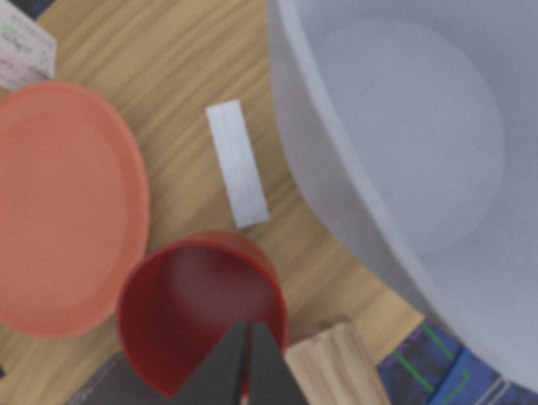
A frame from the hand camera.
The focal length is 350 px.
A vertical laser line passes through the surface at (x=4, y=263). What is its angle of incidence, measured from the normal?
0°.

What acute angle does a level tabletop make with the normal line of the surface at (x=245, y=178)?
90°.

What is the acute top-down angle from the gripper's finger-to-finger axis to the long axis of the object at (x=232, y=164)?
74°.

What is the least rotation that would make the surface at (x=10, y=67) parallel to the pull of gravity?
0°.

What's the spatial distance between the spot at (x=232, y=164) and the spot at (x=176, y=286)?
7.8cm.

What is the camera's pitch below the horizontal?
88°.

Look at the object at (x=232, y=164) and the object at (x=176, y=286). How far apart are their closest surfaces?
0.5cm.

